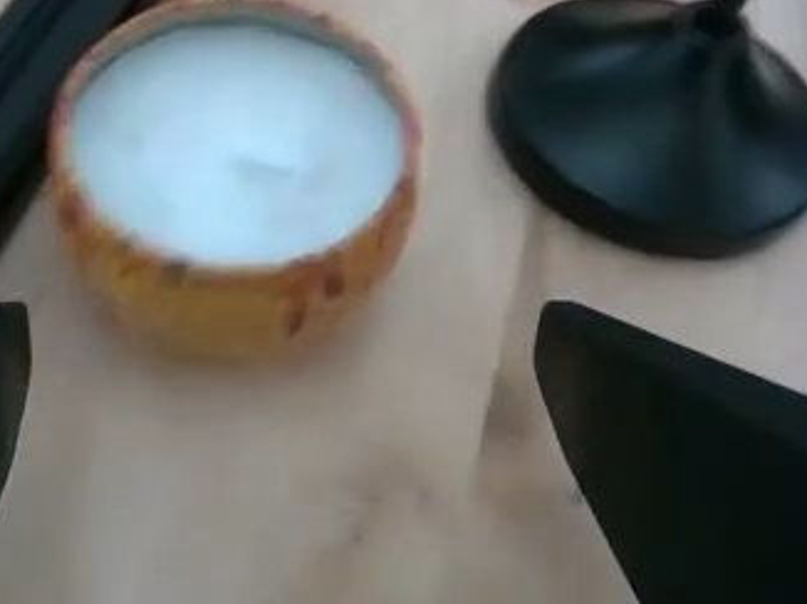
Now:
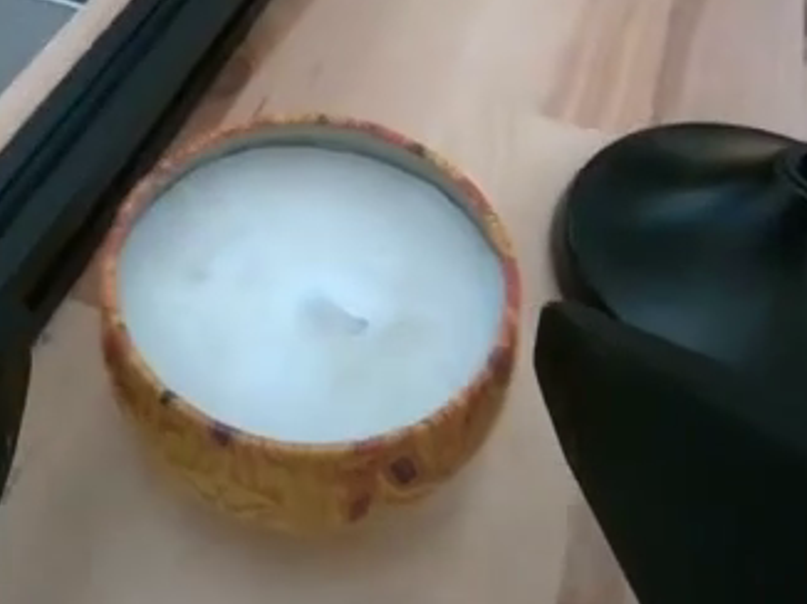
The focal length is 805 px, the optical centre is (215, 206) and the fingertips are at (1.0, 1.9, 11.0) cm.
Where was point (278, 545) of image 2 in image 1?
[228, 370]
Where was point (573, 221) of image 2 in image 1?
[506, 82]
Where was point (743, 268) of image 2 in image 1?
[647, 109]
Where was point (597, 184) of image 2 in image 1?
[525, 48]
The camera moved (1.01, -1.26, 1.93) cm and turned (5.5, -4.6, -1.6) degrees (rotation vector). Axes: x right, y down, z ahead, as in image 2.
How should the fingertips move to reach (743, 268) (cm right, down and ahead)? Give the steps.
Same point in image 1: (647, 109)
Lens distortion: small
With the camera's turn undone = (647, 109) rotated by (-5.5, 4.6, 1.6) degrees = (733, 197)
Parallax in y = 197 - 268 = -71 px
Pixels from centre = 197 - 206 = -9 px
Depth = (focal length * move down - pixels from centre * move ahead) / parallax = (805 * (-1.26) - (-9) * 1.93) / (-71) = (-1014.3 - (-17.37)) / (-71) = -996.93 / (-71) = 14.0 cm
Right of the camera = (x - centre x) * depth / focal length = (743 - 215) * 14.0 / 805 = 9.2 cm
Down from the camera = (y - centre y) * depth / focal length = (268 - 206) * 14.0 / 805 = 1.1 cm
Offset = (right, down, depth) - fingertips = (9.2, 1.1, 14.0) - (1.0, 1.9, 11.0) = (8.2, -0.8, 3.0) cm
If I closed now, would that point be between the fingertips? no
